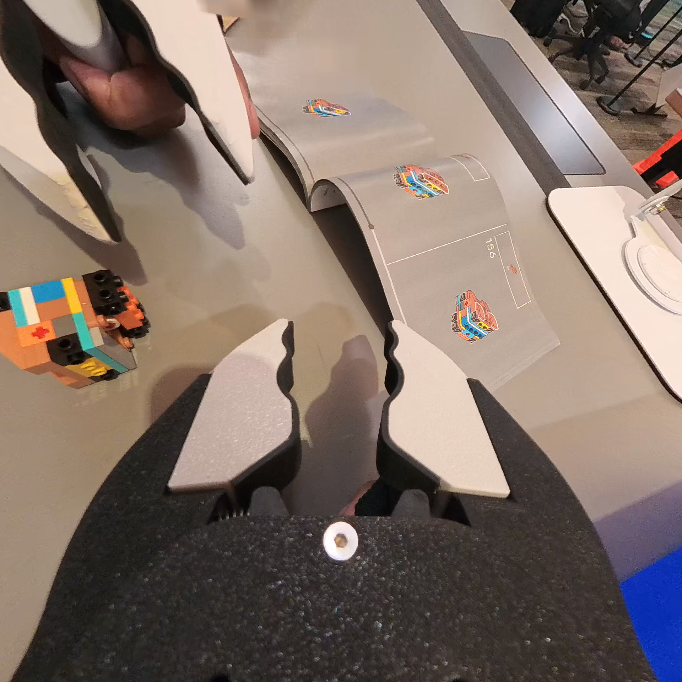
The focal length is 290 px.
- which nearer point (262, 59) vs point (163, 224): point (163, 224)
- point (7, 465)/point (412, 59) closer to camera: point (7, 465)
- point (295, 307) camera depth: 0.171 metres
